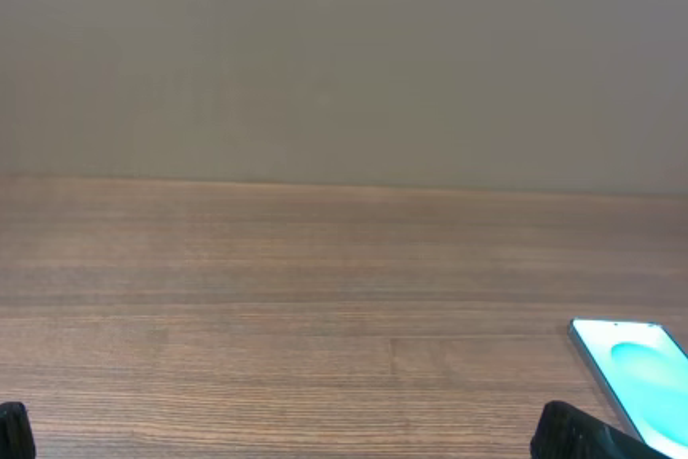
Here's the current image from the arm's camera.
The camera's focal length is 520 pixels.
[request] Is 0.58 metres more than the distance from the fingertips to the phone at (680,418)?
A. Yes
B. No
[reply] A.
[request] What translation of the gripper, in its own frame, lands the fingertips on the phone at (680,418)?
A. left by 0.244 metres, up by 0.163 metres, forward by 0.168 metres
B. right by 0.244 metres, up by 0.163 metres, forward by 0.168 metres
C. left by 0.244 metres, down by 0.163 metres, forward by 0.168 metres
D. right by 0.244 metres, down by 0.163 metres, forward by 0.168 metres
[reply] D.
